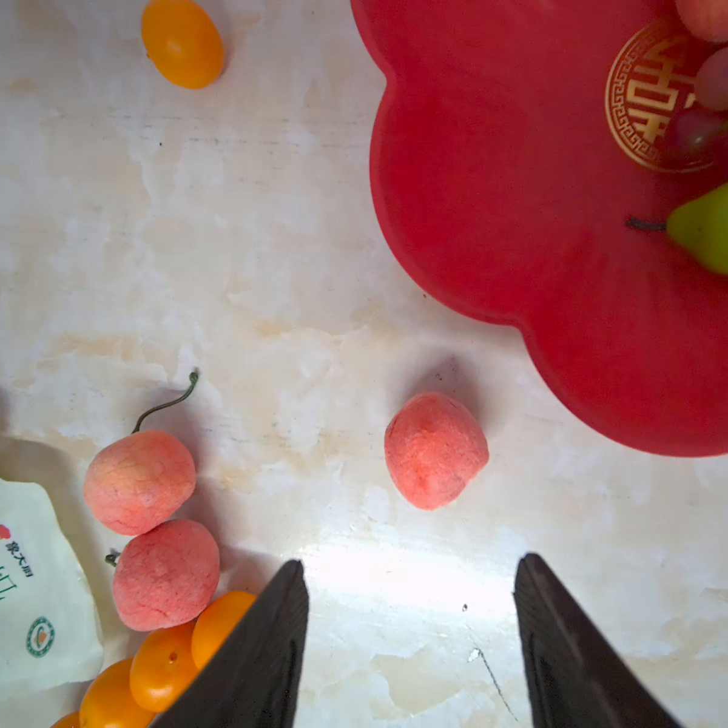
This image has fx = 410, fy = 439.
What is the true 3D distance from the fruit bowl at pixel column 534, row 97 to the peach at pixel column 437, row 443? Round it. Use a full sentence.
The fruit bowl at pixel column 534, row 97 and the peach at pixel column 437, row 443 sit about 14 centimetres from each other.
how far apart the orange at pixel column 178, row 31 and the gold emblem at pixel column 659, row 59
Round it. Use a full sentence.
The direct distance between the orange at pixel column 178, row 31 and the gold emblem at pixel column 659, row 59 works out to 20 centimetres.
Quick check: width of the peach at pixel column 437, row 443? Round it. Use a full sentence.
The breadth of the peach at pixel column 437, row 443 is about 4 centimetres.
